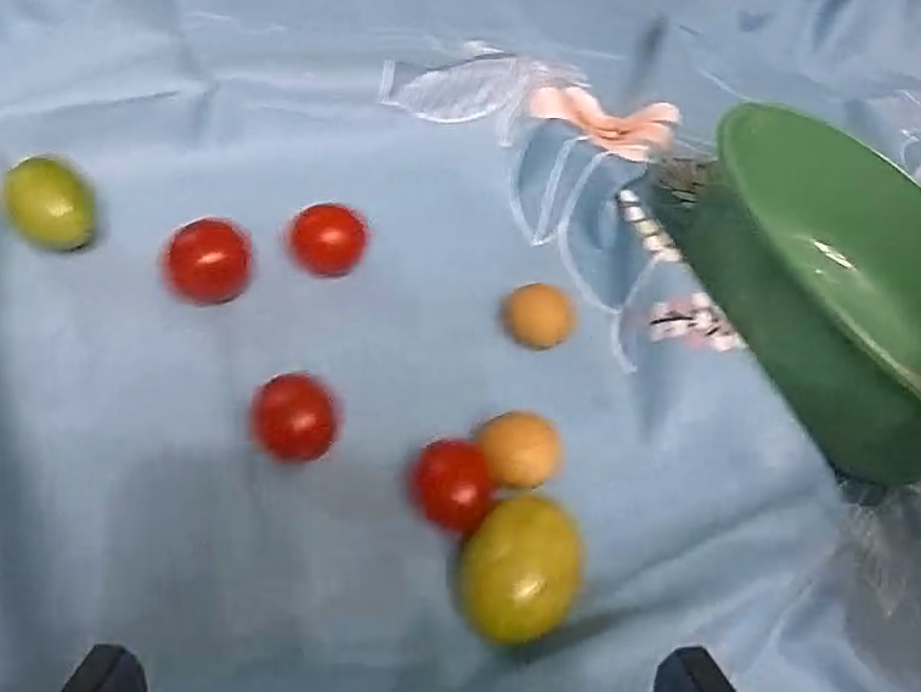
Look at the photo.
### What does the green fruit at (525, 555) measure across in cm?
3.5

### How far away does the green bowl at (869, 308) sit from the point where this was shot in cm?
37.0

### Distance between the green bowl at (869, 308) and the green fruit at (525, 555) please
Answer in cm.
31.2

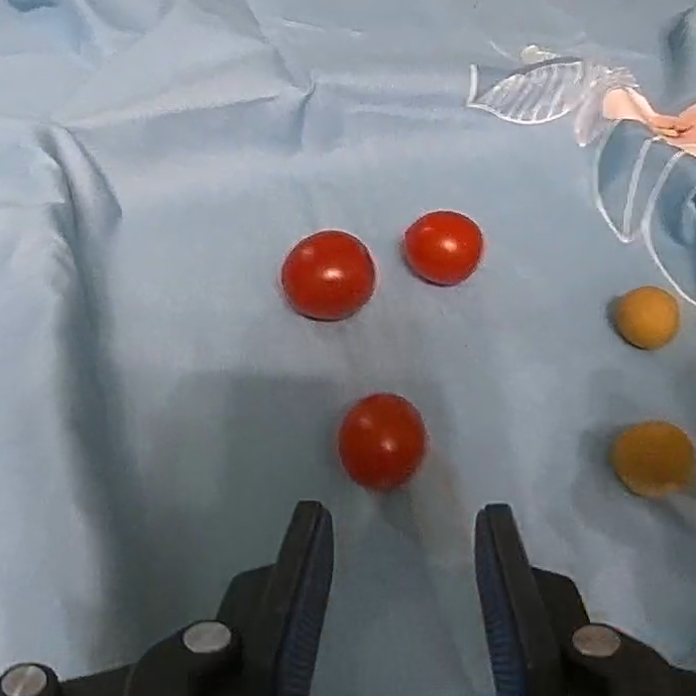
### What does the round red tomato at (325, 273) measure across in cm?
3.2

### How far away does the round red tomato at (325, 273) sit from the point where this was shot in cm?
20.3

